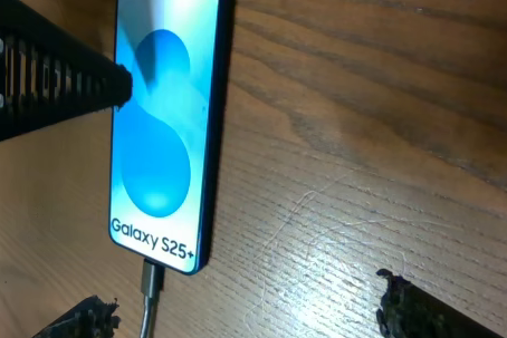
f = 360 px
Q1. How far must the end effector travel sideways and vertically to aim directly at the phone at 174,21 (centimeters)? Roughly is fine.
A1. Left: 3 centimetres; up: 7 centimetres

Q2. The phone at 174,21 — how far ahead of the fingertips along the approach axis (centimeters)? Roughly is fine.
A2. 13 centimetres

